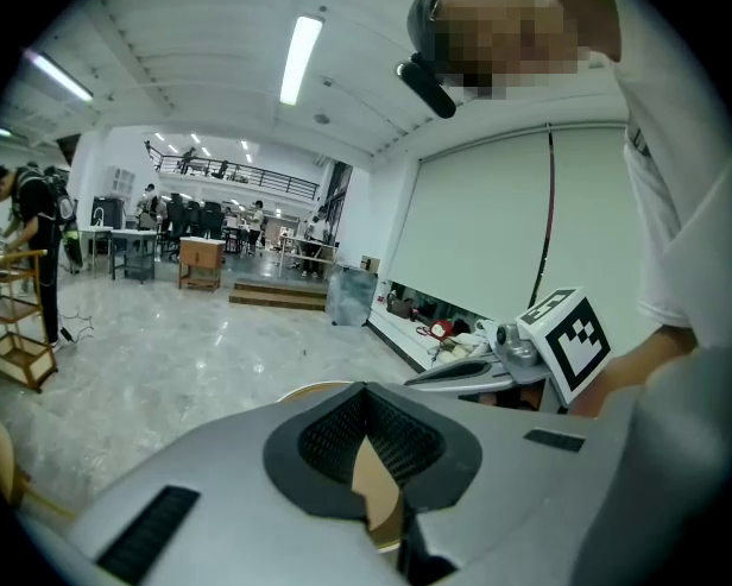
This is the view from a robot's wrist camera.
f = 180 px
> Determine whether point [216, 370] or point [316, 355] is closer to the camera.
point [216, 370]
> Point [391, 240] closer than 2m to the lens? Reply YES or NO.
NO
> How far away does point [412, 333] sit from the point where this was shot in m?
1.80m
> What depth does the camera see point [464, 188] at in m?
1.62m
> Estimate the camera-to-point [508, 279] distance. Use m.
1.25m
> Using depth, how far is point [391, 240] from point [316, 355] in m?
1.73m
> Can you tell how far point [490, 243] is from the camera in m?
1.39m
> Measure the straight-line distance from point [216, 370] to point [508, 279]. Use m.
2.32m
